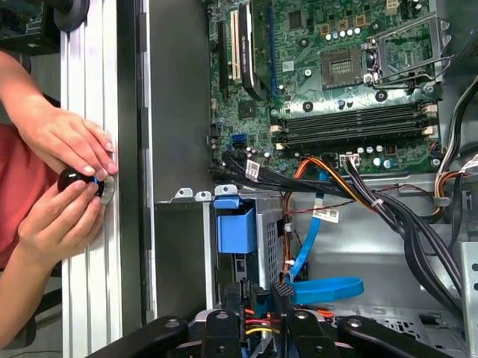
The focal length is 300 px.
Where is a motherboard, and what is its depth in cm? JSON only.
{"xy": [316, 77], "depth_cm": 33.1}
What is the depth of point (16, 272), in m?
0.462
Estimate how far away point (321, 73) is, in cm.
32.9
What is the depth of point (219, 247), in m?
0.209
